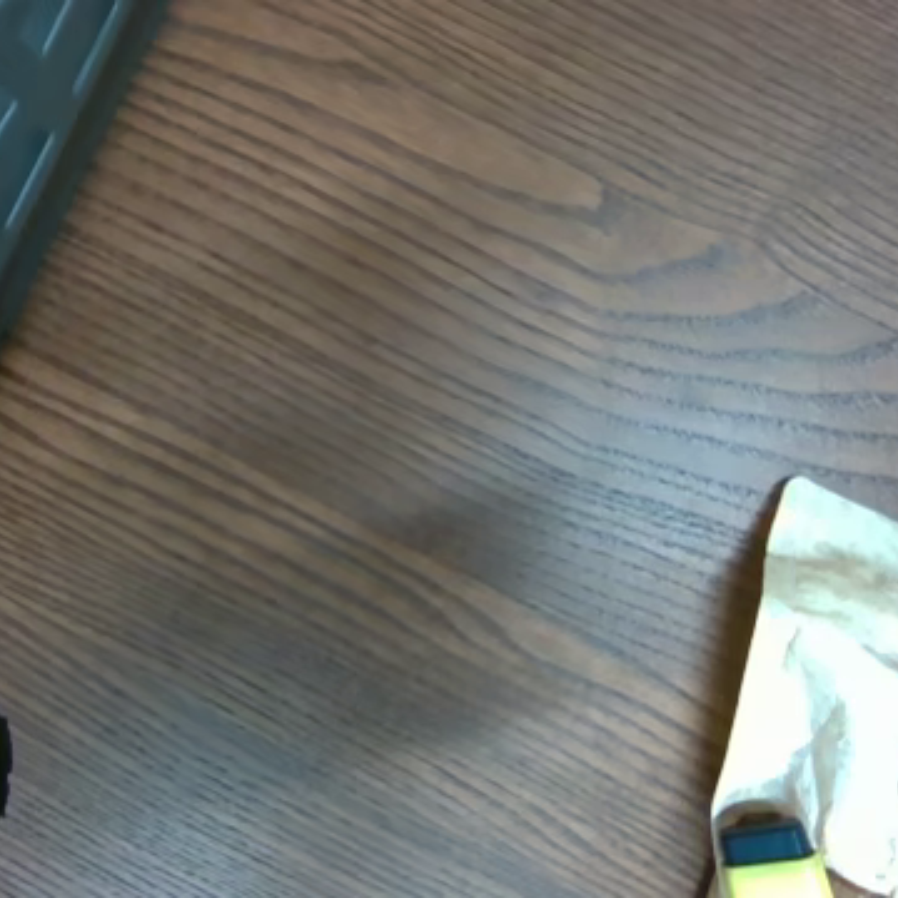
Question: In which lateral direction, left or right, does the beige pouch located at (894,614) sit relative to the gripper?
A) left
B) right
Answer: B

Question: The beige pouch located at (894,614): still ahead of the fingertips after they advance 6 in in the direction they face?
A) Yes
B) No
Answer: B

